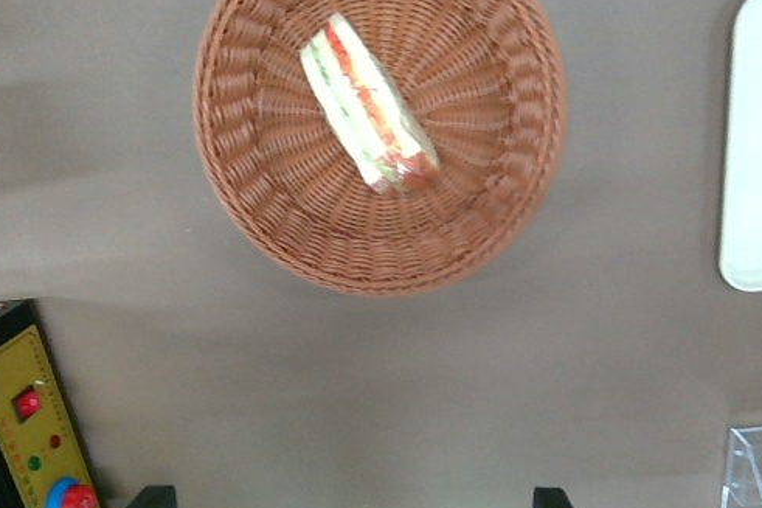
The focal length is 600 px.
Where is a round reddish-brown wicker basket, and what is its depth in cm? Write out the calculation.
Location: (436, 3)
Opposite edges: (194, 108), (565, 108)
Size in pixels = 565 - 194 = 371 px
True size ≈ 29.2 cm
Depth = focal length × true size / size in pixels = 600 × 29.2 / 371 = 47.2 cm
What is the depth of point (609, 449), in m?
0.648
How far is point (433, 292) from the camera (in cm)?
58.5
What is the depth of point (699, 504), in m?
0.672
